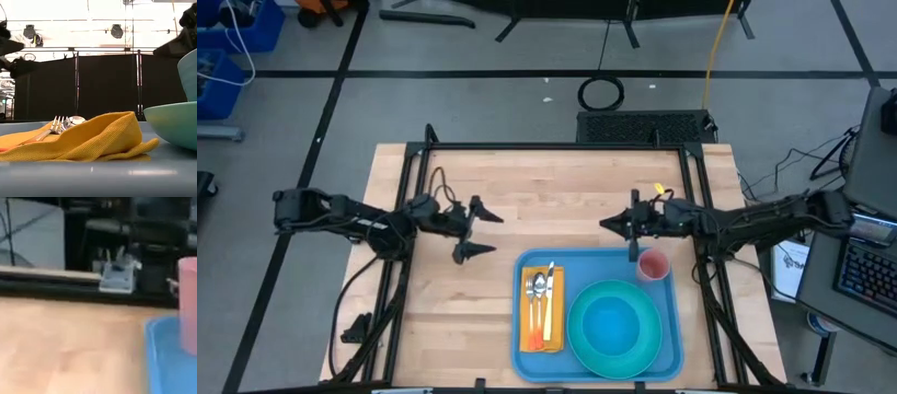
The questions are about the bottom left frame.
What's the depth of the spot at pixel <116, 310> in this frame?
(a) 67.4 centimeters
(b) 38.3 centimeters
a
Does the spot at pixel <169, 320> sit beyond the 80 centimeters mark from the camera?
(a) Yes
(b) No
b
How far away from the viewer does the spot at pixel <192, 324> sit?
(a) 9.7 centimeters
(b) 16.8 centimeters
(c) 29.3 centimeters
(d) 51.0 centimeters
d
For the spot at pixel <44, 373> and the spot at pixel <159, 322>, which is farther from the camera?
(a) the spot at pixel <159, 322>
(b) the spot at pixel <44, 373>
a
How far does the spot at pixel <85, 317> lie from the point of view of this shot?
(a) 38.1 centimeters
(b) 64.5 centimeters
b
